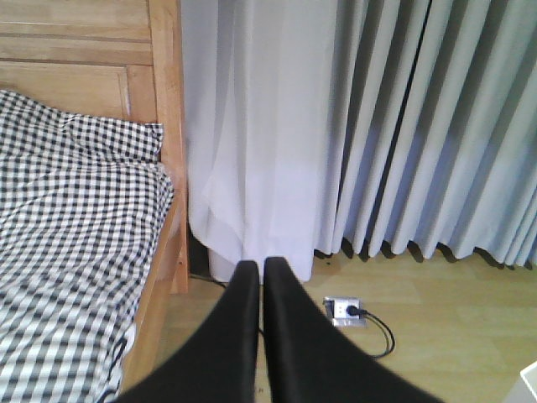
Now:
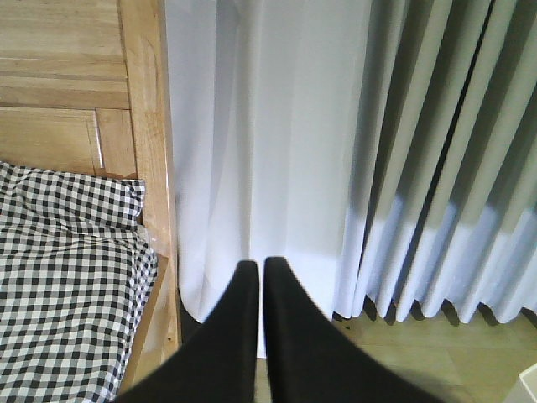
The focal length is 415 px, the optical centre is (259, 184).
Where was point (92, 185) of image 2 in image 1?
[122, 127]
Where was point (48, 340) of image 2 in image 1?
[101, 222]
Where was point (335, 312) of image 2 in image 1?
[316, 250]
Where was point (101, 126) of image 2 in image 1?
[130, 79]
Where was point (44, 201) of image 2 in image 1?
[87, 137]
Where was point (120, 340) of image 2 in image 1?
[152, 226]
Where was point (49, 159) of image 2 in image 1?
[88, 106]
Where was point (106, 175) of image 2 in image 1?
[133, 120]
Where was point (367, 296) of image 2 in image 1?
[345, 238]
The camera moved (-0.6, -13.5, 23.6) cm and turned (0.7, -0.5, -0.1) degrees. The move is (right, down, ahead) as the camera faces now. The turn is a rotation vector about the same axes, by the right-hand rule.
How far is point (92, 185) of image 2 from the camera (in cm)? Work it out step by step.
Same point in image 1: (122, 127)
Lens distortion: small
Corrected for the turn = (122, 127) rotated by (-0.7, 0.5, 0.1) degrees = (126, 132)
Disparity in y = 132 − 185 = -53 px
Pixels from centre = 132 − 184 = -52 px
Depth = (focal length × move down − pixels from centre × move ahead) / disparity = (415 × (-13.5) − (-52) × 23.6) / (-53) = (-5602.5 − (-1227.2)) / (-53) = -4375.3 / (-53) = 82.6 cm
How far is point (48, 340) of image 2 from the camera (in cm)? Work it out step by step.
Same point in image 1: (101, 222)
Lens distortion: small
Corrected for the turn = (101, 222) rotated by (-0.7, 0.5, 0.1) degrees = (105, 227)
Disparity in y = 227 − 340 = -113 px
Pixels from centre = 227 − 184 = 43 px
Depth = (focal length × move down − pixels from centre × move ahead) / disparity = (415 × (-13.5) − 43 × 23.6) / (-113) = (-5602.5 − 1014.8) / (-113) = -6617.3 / (-113) = 58.6 cm
